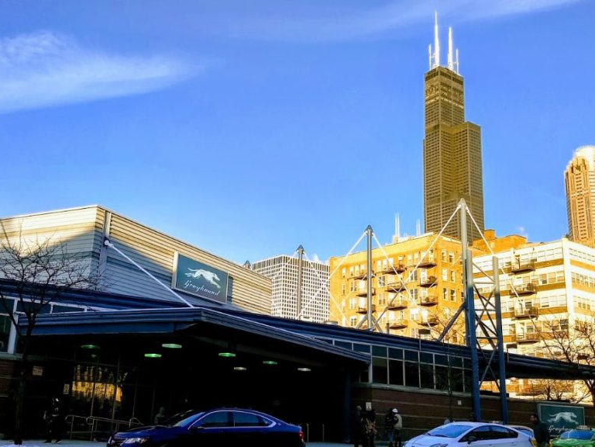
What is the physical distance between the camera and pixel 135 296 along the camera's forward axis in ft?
99.1

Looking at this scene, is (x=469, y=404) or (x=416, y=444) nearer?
(x=416, y=444)

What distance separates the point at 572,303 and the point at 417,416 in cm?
4995

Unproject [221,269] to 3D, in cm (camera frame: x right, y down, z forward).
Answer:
(-490, 296, 4483)

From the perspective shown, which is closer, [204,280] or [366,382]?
[366,382]

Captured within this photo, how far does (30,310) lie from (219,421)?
8.02 m

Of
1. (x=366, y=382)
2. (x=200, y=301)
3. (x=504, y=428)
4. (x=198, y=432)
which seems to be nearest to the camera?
(x=198, y=432)

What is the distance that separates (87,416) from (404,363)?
17.2 metres

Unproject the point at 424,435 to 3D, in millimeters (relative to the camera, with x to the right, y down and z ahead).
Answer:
(3306, 5504, 18289)

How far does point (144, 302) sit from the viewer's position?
30.4m

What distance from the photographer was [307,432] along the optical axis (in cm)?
3315

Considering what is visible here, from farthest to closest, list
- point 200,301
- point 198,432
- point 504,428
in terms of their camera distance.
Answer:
point 200,301 → point 504,428 → point 198,432

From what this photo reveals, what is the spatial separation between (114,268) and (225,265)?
11.4m

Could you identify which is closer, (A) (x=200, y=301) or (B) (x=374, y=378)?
(B) (x=374, y=378)

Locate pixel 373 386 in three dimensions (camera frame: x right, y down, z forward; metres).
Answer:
(3.75, 8.00, 34.63)

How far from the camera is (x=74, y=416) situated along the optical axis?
26115mm

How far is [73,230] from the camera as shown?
116 ft

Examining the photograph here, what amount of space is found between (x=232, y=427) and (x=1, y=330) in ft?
41.8

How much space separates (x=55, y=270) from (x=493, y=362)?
30506 millimetres

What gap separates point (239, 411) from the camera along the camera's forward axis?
16.8 metres

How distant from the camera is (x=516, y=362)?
43026 mm

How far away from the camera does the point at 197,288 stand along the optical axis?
137 feet

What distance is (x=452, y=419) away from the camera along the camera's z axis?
36331mm
